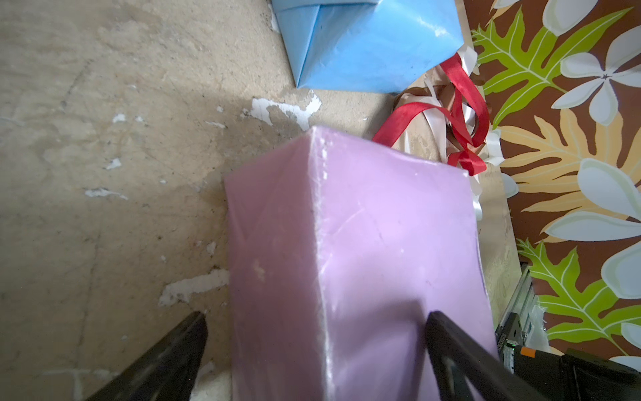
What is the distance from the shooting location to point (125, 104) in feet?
0.338

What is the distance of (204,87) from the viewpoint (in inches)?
4.97

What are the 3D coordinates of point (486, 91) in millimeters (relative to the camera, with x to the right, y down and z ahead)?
(423, -253, 566)

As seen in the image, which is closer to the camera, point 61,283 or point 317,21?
point 61,283

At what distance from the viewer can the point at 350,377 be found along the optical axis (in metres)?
0.066

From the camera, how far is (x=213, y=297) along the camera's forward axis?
0.114 m

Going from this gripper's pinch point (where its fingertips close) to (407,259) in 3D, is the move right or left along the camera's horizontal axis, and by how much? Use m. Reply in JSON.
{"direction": "right", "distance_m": 0.036}

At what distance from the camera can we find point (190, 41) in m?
0.125

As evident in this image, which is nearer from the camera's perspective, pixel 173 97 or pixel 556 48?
pixel 173 97

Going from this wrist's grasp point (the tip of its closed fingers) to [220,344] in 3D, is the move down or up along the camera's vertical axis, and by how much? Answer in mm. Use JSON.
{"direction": "down", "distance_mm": 19}

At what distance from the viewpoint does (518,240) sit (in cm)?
55.7

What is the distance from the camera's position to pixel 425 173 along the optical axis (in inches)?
4.34

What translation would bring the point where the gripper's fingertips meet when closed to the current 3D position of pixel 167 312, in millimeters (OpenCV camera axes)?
(-69, -2, 7)

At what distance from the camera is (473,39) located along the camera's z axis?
22.57 inches

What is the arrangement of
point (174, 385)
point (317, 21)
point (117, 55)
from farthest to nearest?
point (317, 21), point (117, 55), point (174, 385)

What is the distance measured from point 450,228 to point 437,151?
0.223m

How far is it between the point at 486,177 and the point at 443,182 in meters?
0.412

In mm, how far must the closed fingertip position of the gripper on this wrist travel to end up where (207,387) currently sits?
65

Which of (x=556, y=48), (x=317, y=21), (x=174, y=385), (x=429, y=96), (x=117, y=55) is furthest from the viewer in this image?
(x=556, y=48)

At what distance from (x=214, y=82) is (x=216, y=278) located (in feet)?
0.337

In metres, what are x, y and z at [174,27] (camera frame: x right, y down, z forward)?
(-0.078, -0.086, 0.121)

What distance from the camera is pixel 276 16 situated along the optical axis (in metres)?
0.163

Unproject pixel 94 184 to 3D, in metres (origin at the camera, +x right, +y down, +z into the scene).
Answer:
(-0.093, -0.005, 0.093)

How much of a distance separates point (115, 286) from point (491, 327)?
0.655 feet

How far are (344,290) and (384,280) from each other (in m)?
0.020

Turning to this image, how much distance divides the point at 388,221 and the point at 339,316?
3.8cm
